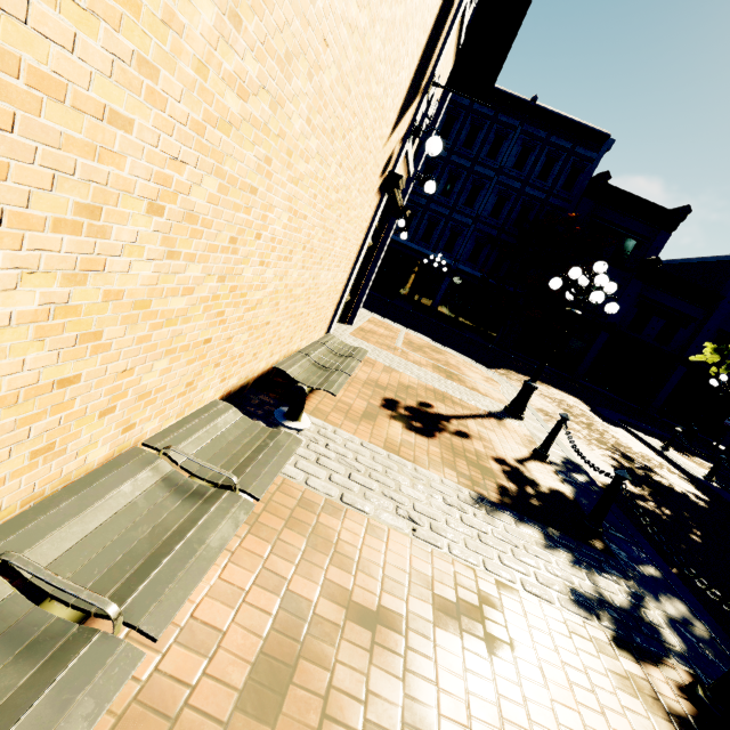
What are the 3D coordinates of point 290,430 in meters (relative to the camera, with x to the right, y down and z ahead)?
(-0.79, 0.69, 3.86)

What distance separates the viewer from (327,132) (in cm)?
326

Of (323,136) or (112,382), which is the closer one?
(112,382)

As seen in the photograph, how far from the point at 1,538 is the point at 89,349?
0.83m

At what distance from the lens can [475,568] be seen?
3.05m

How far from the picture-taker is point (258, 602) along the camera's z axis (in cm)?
207

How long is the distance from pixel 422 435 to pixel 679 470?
35.4ft

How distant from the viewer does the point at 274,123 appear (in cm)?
240

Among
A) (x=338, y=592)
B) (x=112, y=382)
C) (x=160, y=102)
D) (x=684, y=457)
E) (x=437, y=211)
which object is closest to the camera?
(x=160, y=102)

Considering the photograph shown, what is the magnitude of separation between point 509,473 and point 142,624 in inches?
195

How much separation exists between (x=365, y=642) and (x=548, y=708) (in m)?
1.21

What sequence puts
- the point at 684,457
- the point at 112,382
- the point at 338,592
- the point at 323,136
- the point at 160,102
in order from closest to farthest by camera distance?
the point at 160,102, the point at 112,382, the point at 338,592, the point at 323,136, the point at 684,457

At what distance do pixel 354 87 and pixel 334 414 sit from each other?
11.4 ft

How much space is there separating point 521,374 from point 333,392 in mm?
15012

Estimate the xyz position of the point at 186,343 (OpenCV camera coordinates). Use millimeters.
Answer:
(-1251, -148, 2559)

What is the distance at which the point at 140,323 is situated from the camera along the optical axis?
6.62 ft

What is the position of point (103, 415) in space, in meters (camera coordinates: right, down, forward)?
(-1.47, 0.29, 2.05)

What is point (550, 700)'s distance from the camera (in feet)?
7.41

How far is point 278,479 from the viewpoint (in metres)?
3.10

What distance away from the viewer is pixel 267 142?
7.94 ft

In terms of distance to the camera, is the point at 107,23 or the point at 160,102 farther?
the point at 160,102

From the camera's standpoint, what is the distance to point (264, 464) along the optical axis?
2.25 meters

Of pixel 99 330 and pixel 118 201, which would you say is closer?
pixel 118 201
